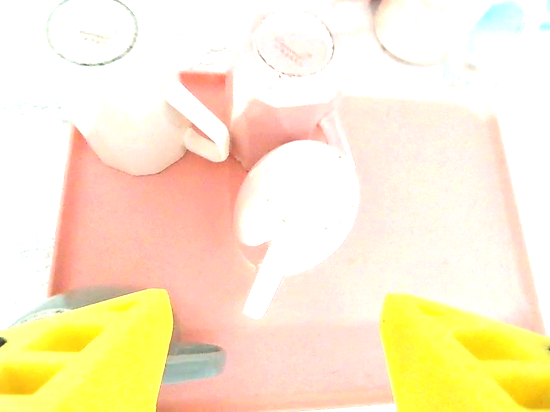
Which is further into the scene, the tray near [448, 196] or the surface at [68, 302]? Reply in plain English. The tray near [448, 196], it's more distant.
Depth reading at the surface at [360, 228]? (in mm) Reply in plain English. The depth is 283 millimetres.
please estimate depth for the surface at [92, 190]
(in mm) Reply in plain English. That's 263 millimetres.
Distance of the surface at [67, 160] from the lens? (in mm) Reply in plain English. Close to 257 millimetres.
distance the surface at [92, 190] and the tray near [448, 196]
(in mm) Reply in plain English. Estimated: 303 millimetres.
